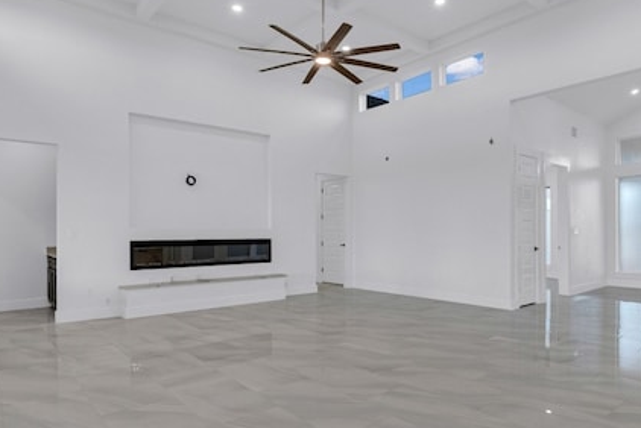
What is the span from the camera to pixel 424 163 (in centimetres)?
844

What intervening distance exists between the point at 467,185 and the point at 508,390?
15.6 feet

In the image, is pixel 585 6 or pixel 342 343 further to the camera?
pixel 585 6

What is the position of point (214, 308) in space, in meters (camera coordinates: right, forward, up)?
(-1.65, 7.39, -1.51)

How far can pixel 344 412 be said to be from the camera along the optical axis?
10.2ft

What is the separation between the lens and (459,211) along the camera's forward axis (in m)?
7.75

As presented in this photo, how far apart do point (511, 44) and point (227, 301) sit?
6071mm

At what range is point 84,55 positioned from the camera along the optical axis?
7.00m

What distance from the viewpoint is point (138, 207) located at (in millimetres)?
7412

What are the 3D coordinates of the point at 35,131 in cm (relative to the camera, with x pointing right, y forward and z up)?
(-381, 659, 110)

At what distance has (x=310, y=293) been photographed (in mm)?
9014

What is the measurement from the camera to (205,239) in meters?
8.04

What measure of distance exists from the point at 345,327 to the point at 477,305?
2.60 meters

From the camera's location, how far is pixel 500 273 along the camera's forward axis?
277 inches

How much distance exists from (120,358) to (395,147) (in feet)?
20.4

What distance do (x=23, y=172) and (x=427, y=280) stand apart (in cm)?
692

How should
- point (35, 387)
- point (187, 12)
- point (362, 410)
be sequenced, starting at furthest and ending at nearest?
point (187, 12), point (35, 387), point (362, 410)

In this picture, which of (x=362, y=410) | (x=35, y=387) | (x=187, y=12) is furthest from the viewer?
(x=187, y=12)

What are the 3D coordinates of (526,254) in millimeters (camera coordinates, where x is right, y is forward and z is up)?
(3346, 7226, -657)

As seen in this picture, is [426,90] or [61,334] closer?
[61,334]

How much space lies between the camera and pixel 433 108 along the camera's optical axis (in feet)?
27.3

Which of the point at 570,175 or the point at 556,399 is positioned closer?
the point at 556,399

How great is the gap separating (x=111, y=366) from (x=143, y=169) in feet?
12.8
